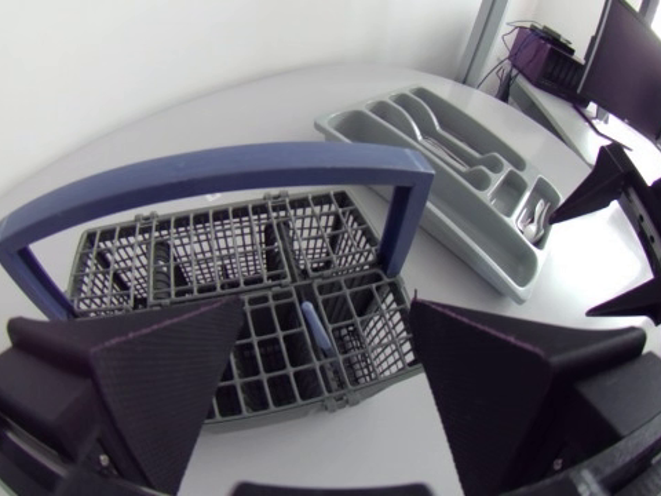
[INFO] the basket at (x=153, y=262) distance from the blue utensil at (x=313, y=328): 111 mm
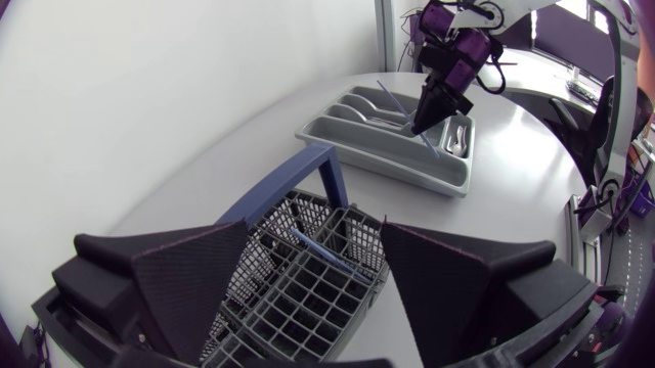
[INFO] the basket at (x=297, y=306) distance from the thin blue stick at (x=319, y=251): 51 mm
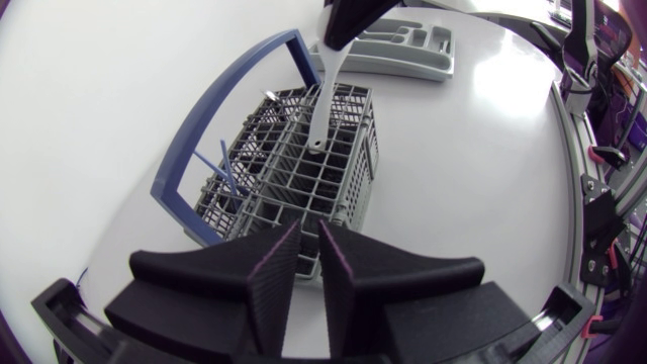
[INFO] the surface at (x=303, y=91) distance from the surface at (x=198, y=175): 304 mm
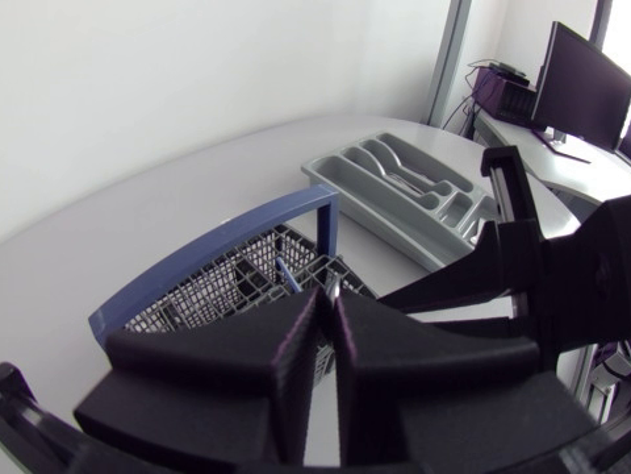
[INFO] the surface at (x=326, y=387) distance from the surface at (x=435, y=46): 1352 mm
